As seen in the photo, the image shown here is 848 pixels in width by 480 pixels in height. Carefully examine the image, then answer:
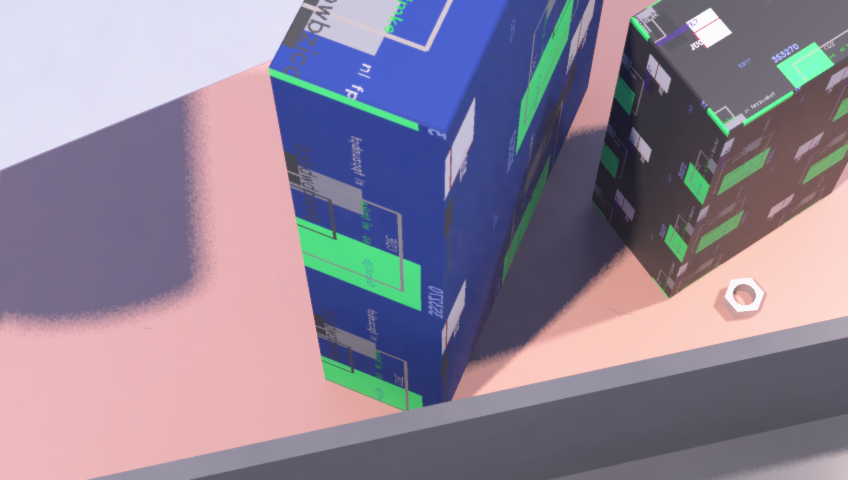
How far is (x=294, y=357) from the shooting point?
29.71 inches

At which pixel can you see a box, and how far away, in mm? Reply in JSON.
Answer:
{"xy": [722, 128], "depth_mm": 613}

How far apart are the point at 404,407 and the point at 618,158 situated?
5.77 inches

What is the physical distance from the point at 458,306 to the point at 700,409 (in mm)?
114

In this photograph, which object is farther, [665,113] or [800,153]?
[800,153]

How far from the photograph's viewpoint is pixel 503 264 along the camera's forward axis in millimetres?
743

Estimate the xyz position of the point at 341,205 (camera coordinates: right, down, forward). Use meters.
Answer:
(-0.028, -0.012, 0.558)

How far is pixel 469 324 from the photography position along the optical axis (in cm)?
70.3

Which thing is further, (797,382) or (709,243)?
(709,243)

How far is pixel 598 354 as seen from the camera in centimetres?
75.5

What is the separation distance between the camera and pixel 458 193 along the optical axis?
0.541 metres

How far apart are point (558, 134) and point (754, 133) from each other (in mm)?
146

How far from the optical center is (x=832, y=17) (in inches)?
24.82

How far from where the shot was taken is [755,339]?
0.630 metres

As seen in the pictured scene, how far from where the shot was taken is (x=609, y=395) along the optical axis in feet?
2.068

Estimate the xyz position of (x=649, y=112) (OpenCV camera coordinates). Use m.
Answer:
(0.091, -0.052, 0.665)

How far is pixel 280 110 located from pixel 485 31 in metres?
0.070
